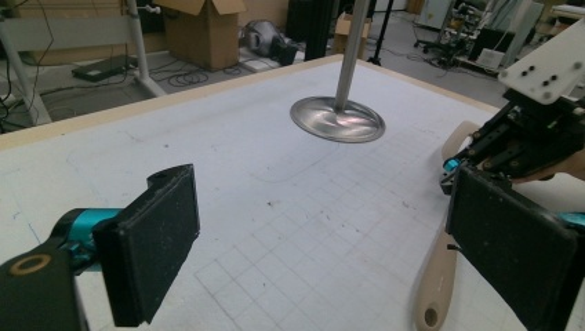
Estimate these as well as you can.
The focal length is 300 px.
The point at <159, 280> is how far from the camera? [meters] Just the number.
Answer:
0.07
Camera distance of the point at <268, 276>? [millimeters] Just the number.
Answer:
232
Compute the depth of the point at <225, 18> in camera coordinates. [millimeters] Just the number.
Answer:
2033
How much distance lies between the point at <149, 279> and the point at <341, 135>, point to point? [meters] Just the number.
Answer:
0.38
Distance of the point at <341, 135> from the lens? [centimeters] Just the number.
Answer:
42
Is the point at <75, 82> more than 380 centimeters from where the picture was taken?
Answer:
nope
